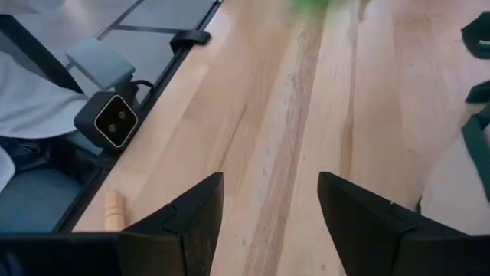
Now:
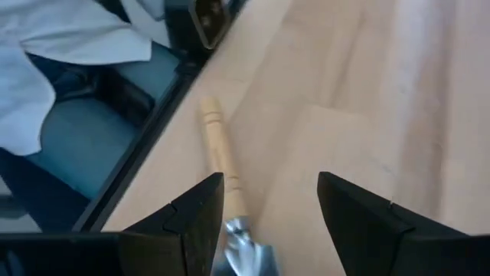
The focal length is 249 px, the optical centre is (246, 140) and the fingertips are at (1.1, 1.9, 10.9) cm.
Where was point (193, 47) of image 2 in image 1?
[106, 146]
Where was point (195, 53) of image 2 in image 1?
[109, 150]
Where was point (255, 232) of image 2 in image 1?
out of view
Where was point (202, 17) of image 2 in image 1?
[109, 126]
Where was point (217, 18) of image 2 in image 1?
[124, 122]
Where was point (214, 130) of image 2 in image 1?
[112, 222]
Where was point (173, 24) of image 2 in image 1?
[85, 134]
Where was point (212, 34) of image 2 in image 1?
[121, 135]
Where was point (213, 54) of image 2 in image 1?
[125, 147]
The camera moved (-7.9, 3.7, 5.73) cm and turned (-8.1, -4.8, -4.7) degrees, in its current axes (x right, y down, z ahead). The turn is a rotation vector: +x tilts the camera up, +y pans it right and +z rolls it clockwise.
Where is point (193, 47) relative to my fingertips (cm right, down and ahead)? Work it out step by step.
In image 1: (106, 146)
Lens distortion: small
Without the rotation = (106, 146) rotated by (8.1, 4.8, 4.7) degrees = (133, 101)
Shift in x = 133 − 193 = -60 px
Pixels from centre = 133 − 246 = -113 px
Depth = (focal length × move right − pixels from centre × move ahead) ÷ shift = (249 × (-7.9) − (-113) × 5.73) ÷ (-60) = (-1967.1 − (-647.49)) ÷ (-60) = -1319.61 ÷ (-60) = 22.0 cm
Right of the camera = (x − centre x) × depth ÷ focal length = (193 − 246) × 22.0 ÷ 249 = -4.7 cm
Down from the camera = (y − centre y) × depth ÷ focal length = (47 − 140) × 22.0 ÷ 249 = -8.2 cm
Offset = (right, down, depth) − fingertips = (-4.7, -8.2, 22.0) − (1.1, 1.9, 10.9) = (-5.8, -10.1, 11.1) cm
If I closed now, would that point be between the fingertips? no
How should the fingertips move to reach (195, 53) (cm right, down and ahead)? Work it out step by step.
In image 1: (109, 150)
Lens distortion: small
Without the rotation = (109, 150) rotated by (8.1, 4.8, 4.7) degrees = (135, 105)
Shift in x = 135 − 195 = -60 px
Pixels from centre = 135 − 246 = -111 px
Depth = (focal length × move right − pixels from centre × move ahead) ÷ shift = (249 × (-7.9) − (-111) × 5.73) ÷ (-60) = (-1967.1 − (-636.03)) ÷ (-60) = -1331.07 ÷ (-60) = 22.2 cm
Right of the camera = (x − centre x) × depth ÷ focal length = (195 − 246) × 22.2 ÷ 249 = -4.5 cm
Down from the camera = (y − centre y) × depth ÷ focal length = (53 − 140) × 22.2 ÷ 249 = -7.8 cm
Offset = (right, down, depth) − fingertips = (-4.5, -7.8, 22.2) − (1.1, 1.9, 10.9) = (-5.6, -9.7, 11.3) cm
If I closed now, would that point be between the fingertips? no
